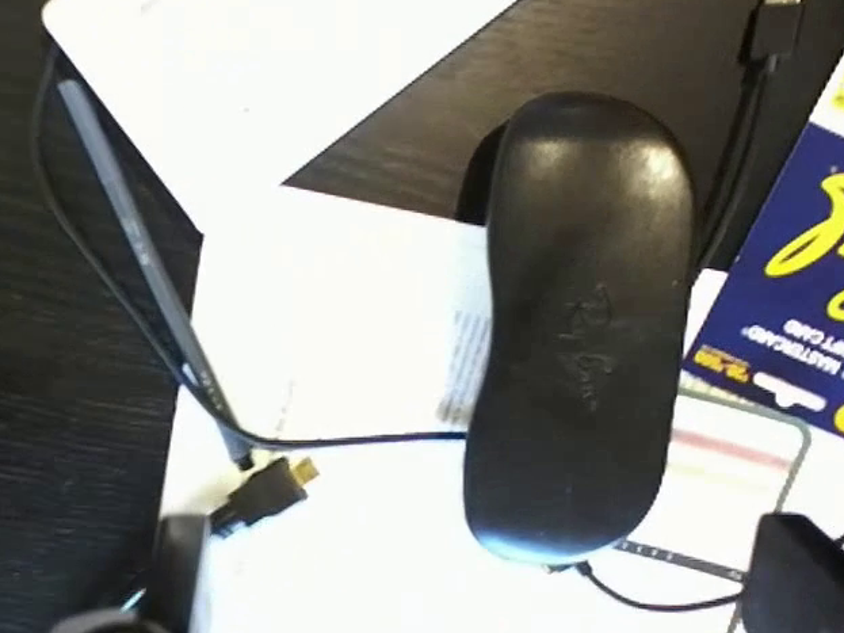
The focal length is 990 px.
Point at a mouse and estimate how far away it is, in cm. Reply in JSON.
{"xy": [591, 212], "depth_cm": 33.5}
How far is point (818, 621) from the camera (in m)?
0.14
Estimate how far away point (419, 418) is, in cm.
39.9
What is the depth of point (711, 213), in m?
0.38
